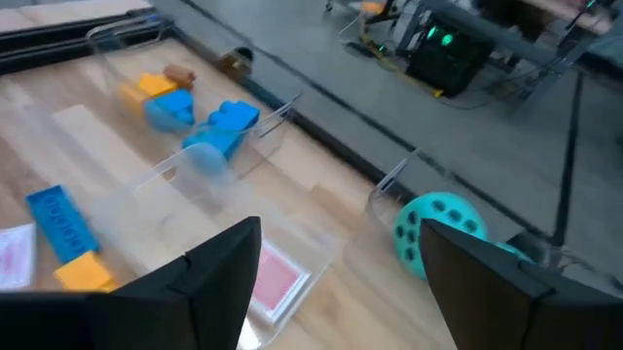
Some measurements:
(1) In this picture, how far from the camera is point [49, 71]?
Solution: Its depth is about 48 centimetres.
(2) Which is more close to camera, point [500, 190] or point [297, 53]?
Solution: Pretty sure it's point [500, 190].
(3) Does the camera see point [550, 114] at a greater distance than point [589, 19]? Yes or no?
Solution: yes
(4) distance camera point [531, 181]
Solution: Depth: 222 centimetres.
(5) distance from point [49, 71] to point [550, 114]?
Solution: About 379 centimetres.
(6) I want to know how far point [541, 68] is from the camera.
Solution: Roughly 253 centimetres from the viewpoint.
